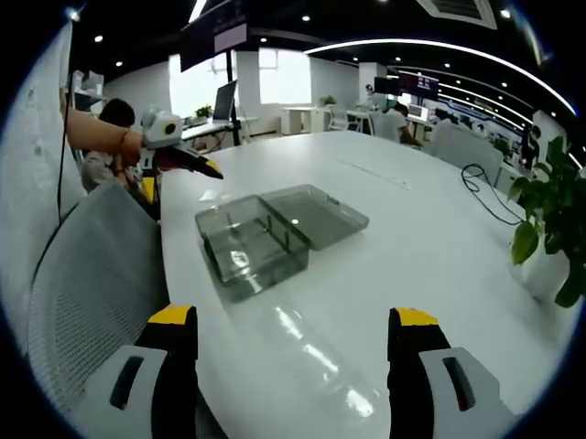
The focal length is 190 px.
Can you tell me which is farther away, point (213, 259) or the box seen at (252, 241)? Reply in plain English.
Of point (213, 259) and the box seen at (252, 241), the more distant from the viewpoint is the box seen at (252, 241).
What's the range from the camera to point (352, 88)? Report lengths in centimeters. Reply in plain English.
The distance from the camera to point (352, 88) is 516.6 centimeters.
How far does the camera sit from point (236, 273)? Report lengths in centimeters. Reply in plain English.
The camera sees point (236, 273) at a depth of 25.0 centimeters.
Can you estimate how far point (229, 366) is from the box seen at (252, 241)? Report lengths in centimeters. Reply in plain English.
distance from the box seen at (252, 241) to point (229, 366) is roughly 19.1 centimeters
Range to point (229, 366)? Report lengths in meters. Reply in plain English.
Relative to the camera, point (229, 366) sits at a depth of 0.147 meters.
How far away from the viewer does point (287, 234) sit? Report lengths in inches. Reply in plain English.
From where the picture was taken, point (287, 234) is about 10.8 inches away.
